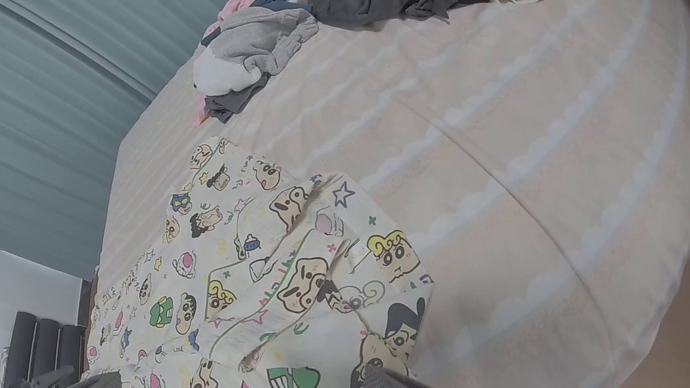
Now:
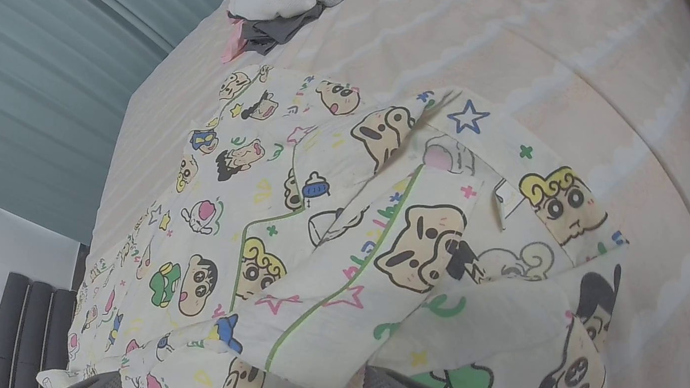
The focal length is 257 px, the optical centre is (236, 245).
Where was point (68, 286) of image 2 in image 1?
[74, 322]
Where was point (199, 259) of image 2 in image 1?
[186, 296]
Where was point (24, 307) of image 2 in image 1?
[33, 344]
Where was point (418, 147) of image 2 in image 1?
[312, 215]
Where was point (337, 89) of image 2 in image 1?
[266, 168]
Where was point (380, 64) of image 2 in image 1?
[299, 142]
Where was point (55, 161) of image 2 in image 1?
[54, 204]
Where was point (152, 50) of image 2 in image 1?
[137, 98]
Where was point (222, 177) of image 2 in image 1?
[194, 234]
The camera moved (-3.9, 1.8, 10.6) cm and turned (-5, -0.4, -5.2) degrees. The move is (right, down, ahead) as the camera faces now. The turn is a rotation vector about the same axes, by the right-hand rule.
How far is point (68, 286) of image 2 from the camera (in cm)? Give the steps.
Same point in image 1: (74, 322)
Lens distortion: too large to triangulate
Estimated depth ≈ 179.1 cm
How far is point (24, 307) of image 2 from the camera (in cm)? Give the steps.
Same point in image 1: (33, 344)
Lens distortion: too large to triangulate
Estimated depth ≈ 142.5 cm
